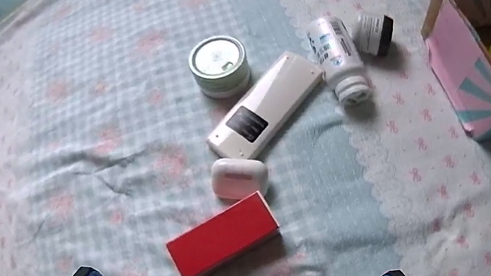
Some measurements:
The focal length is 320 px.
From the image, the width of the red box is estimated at 4.3 cm.
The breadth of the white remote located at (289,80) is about 5.5 cm.
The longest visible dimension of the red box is 10.4 cm.
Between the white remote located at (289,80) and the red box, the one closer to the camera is the red box.
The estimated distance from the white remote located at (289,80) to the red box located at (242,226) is 18.0 cm.
